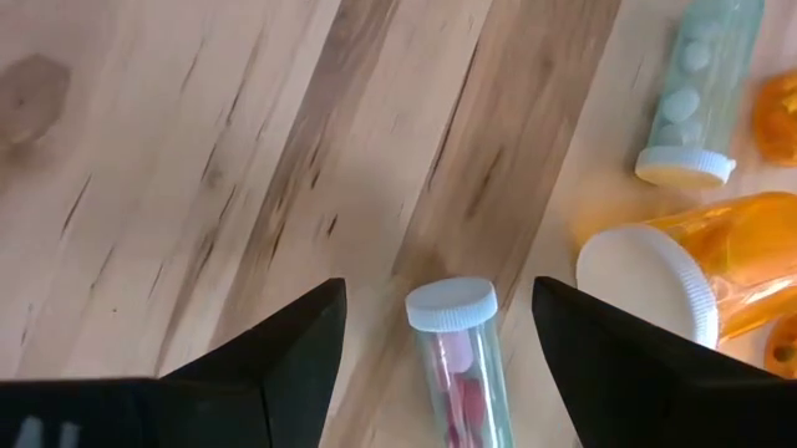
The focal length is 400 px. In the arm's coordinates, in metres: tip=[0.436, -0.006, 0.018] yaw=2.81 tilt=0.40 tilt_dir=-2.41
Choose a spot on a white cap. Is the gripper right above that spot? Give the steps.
White cap: at (452, 305)
Going straight down, the gripper lands at: (434, 285)
Error right in the picture: about 0.004 m
Error up in the picture: about -0.004 m
Picture right, in the arm's axes = (cos(yaw), sin(yaw)) = (cos(2.81), sin(2.81)) = (-0.946, 0.326)
Picture up, in the arm's axes = (-sin(yaw), cos(yaw)) = (-0.326, -0.946)
Move = error right * picture right + error up * picture up = 0.004 * (-0.946, 0.326) + (-0.004) * (-0.326, -0.946) = (-0.002, 0.005) m
Target = tip + move = (0.436, -0.006) + (-0.002, 0.005) = (0.434, -0.001) m
Distance to move = sqrt((-0.002)^2 + 0.005^2) = 0.005 m
Lined up (within 0.02 m)? 0.005 < 0.02, so yes
